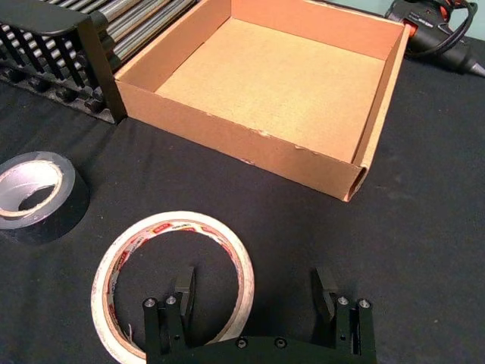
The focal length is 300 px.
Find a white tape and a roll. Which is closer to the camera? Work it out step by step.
White tape: pixel (118, 345), depth ≈ 15.2 cm
Roll: pixel (48, 218), depth ≈ 17.5 cm
Depths: 15.2 < 17.5
Closer to the camera: white tape
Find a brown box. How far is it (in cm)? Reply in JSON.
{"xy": [280, 85], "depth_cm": 28.8}
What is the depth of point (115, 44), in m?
0.22
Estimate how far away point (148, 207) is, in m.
0.21
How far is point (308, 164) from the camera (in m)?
0.20
